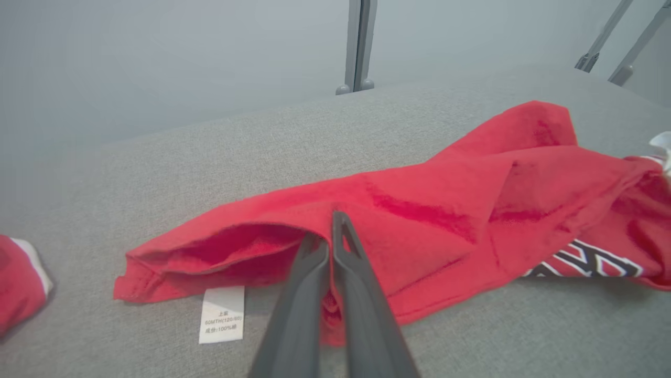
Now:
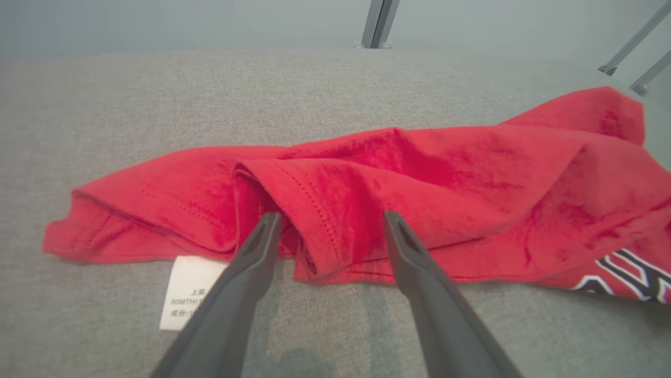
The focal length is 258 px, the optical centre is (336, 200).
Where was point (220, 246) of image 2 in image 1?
[235, 278]
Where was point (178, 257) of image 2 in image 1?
[207, 290]
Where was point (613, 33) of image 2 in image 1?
[584, 25]
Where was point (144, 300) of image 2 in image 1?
[186, 324]
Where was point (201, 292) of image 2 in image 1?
[225, 313]
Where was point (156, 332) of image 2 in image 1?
[196, 346]
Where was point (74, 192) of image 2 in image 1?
[127, 254]
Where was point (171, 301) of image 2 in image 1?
[205, 322]
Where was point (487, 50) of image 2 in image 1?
[464, 65]
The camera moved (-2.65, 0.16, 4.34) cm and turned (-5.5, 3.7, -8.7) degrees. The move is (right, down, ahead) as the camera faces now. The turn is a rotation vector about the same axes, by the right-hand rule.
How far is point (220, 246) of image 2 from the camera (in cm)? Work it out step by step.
Same point in image 1: (235, 278)
Lens distortion: small
Without the rotation = (235, 278) rotated by (5.5, -3.7, 8.7) degrees = (209, 236)
Parallax in x = 209 - 220 = -11 px
Pixels from centre = 209 - 336 = -127 px
Depth = (focal length * move right - pixels from centre * move ahead) / parallax = (258 * (-2.65) - (-127) * 4.34) / (-11) = (-683.7 - (-551.18)) / (-11) = -132.52 / (-11) = 12.0 cm
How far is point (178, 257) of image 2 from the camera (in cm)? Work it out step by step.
Same point in image 1: (207, 290)
Lens distortion: small
Without the rotation = (207, 290) rotated by (5.5, -3.7, 8.7) degrees = (179, 244)
Parallax in y = 244 - 257 = -13 px
Pixels from centre = 244 - 200 = 44 px
Depth = (focal length * move down - pixels from centre * move ahead) / parallax = (258 * 0.16 - 44 * 4.34) / (-13) = (41.28 - 190.96) / (-13) = -149.68 / (-13) = 11.5 cm
